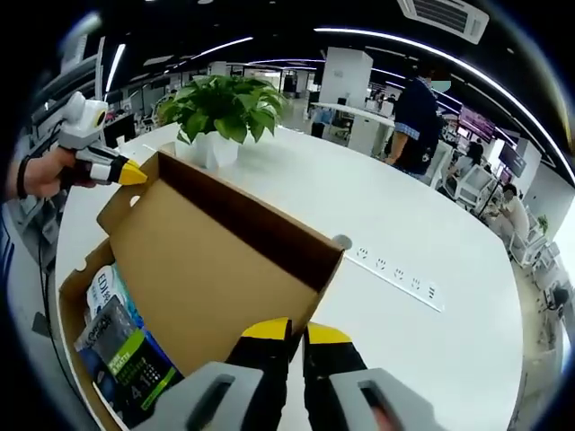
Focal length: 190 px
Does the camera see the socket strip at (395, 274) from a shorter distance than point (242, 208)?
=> Nope
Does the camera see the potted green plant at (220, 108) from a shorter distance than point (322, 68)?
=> Yep
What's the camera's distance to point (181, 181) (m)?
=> 0.204 metres
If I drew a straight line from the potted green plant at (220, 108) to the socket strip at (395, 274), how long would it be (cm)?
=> 55.5 centimetres
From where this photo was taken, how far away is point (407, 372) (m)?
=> 0.183 metres
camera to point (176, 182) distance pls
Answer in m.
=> 0.210 metres
